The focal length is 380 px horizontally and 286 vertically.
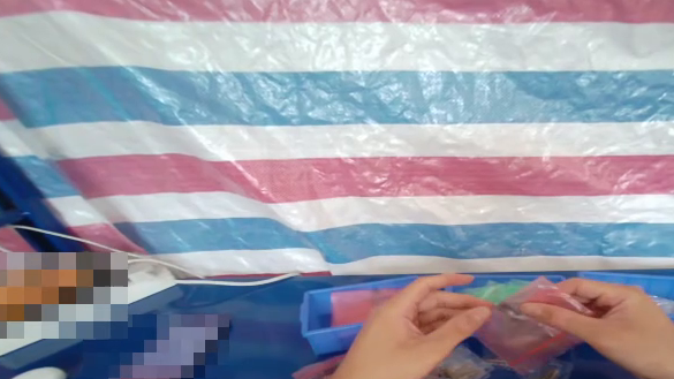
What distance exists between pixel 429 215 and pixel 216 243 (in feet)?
1.184

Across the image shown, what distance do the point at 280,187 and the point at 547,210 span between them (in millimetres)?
385

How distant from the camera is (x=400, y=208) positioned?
1.828ft

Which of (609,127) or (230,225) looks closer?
(609,127)

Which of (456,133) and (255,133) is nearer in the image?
(456,133)

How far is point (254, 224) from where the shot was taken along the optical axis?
635 millimetres

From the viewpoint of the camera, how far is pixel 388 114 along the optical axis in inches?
20.23

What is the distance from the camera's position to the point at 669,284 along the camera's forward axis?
0.351 meters

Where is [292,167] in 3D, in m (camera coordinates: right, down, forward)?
(-0.055, -0.036, 0.559)

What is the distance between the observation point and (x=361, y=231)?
0.589 meters

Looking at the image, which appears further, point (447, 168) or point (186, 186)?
point (186, 186)

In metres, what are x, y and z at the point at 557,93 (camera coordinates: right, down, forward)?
(0.275, -0.163, 0.472)

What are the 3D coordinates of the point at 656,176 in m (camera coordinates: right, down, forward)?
(0.445, -0.036, 0.465)

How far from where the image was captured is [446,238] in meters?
0.546

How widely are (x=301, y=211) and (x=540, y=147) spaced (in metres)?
0.344

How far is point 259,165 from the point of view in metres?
0.539

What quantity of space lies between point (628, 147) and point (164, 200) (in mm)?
681

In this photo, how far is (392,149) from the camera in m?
0.535

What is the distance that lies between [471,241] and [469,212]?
6.2 centimetres

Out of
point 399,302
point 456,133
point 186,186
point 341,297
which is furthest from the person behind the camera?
point 186,186

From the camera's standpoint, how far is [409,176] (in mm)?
544

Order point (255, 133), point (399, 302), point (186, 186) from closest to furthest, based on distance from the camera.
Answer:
point (399, 302) < point (255, 133) < point (186, 186)

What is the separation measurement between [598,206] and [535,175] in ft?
0.406
